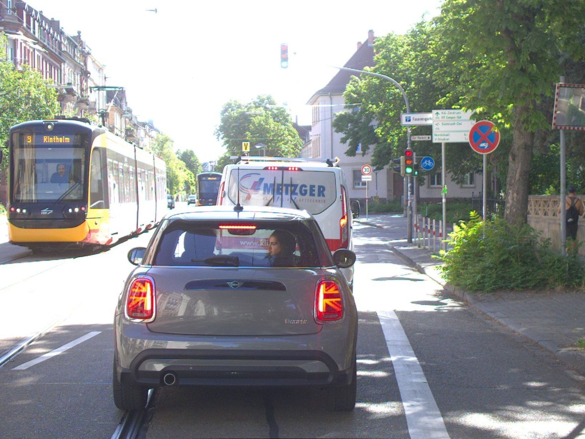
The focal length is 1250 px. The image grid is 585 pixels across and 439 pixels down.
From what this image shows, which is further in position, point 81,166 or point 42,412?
point 81,166

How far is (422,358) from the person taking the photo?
12.2 m

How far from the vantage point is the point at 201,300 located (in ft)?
27.4

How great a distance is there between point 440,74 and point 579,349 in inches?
1805

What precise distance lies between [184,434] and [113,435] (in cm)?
46

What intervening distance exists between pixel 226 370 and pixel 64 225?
23.6 meters

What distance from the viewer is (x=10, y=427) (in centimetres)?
830

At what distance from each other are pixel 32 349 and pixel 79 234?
1889cm

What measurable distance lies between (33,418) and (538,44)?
531 inches

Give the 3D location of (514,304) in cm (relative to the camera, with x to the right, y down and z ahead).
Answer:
(334, 126, 1885)

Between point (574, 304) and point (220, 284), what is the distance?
10.7 meters

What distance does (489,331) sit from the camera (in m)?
15.0

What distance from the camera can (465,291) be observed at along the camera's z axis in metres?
21.0

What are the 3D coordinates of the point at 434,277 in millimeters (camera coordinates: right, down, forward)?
(2928, 1180, 25923)

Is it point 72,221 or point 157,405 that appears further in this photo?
point 72,221

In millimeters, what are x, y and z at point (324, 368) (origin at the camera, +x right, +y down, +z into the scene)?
(213, 974, 8255)

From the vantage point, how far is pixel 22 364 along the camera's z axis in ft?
37.1

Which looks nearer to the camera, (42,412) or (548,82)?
(42,412)

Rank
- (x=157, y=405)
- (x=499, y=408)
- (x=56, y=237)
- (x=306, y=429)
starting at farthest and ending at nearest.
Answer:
1. (x=56, y=237)
2. (x=499, y=408)
3. (x=157, y=405)
4. (x=306, y=429)

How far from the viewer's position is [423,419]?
8743 millimetres

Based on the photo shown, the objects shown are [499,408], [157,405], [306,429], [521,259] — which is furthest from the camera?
[521,259]

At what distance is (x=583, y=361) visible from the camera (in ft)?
39.1

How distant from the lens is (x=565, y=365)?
1212 centimetres
